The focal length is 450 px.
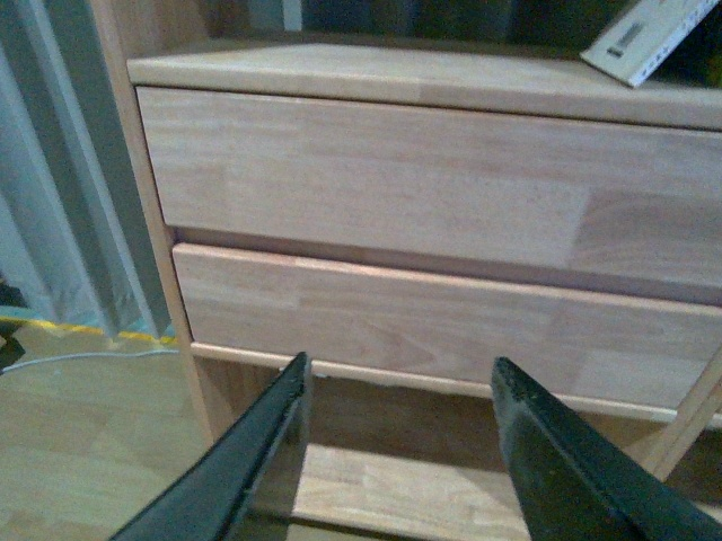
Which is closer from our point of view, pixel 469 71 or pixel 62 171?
pixel 469 71

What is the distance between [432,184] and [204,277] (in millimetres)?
252

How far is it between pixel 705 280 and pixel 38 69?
105.0cm

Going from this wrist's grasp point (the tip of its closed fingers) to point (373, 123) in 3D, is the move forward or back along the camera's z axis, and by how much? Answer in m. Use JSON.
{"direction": "forward", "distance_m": 0.251}

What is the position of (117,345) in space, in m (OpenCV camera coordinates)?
(-0.636, 0.180, 1.172)

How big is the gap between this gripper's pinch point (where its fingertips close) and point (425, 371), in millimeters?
402

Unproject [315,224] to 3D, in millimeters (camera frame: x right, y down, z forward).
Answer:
(-41, -47, 411)

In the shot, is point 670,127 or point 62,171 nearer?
point 670,127

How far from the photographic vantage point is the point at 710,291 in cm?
39.7

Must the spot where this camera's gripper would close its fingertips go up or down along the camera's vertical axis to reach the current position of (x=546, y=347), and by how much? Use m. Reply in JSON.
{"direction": "down", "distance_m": 0.049}

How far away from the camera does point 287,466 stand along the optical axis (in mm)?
78

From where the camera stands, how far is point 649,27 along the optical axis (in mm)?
356

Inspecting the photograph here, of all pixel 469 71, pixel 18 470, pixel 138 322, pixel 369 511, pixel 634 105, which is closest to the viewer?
pixel 634 105

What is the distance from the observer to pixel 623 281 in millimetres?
403

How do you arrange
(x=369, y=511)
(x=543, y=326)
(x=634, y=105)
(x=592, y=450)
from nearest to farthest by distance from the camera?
(x=592, y=450), (x=634, y=105), (x=543, y=326), (x=369, y=511)

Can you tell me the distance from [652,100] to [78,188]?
3.376 ft

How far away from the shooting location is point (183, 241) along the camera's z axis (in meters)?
0.46

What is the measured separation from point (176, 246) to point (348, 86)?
0.24m

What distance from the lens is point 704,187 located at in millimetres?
341

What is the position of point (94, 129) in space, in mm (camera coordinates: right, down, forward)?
(-499, -277, 836)

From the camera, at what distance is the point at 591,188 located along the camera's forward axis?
13.93 inches

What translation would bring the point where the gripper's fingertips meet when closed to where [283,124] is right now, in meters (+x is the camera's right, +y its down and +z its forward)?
(-0.071, -0.145, 0.263)

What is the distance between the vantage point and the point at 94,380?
3.499 ft

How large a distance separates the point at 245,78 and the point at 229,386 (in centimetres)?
47.0

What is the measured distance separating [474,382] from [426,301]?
12.1cm

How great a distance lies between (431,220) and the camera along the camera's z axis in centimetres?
38.9

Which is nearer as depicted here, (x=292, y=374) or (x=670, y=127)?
(x=292, y=374)
